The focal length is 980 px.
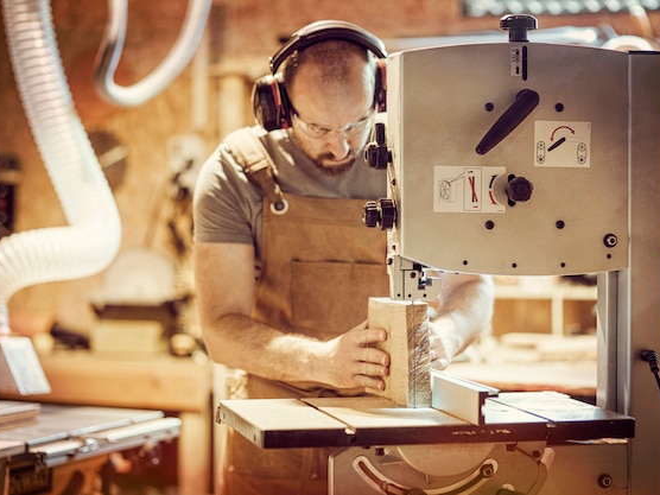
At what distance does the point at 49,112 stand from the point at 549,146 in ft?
6.68

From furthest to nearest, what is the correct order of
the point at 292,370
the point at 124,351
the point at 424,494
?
the point at 124,351 > the point at 292,370 > the point at 424,494

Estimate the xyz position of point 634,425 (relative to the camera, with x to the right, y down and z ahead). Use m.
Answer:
(0.51, 0.30, 1.65)

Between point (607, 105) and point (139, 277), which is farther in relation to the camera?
point (139, 277)

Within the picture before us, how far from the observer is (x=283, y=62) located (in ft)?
7.31

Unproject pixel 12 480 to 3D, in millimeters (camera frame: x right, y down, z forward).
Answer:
(-757, 555, 2350)

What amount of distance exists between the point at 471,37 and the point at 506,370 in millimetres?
1407

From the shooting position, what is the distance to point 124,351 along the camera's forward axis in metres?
4.50

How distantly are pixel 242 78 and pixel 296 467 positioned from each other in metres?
2.73

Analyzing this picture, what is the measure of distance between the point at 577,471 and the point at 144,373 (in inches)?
119

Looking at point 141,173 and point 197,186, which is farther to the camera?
point 141,173

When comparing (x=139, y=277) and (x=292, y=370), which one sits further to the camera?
(x=139, y=277)

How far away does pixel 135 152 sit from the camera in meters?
5.08

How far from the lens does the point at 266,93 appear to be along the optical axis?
2.22m

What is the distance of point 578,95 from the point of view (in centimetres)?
173

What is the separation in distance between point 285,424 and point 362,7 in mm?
3560

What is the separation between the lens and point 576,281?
4.30 m

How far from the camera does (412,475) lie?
161cm

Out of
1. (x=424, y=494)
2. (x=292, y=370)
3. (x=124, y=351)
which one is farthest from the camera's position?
(x=124, y=351)

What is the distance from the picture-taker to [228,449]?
2.37m

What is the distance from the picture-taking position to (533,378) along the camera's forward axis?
3270 mm

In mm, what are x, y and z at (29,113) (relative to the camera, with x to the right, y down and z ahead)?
(-993, -443, 3253)

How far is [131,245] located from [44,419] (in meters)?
2.38
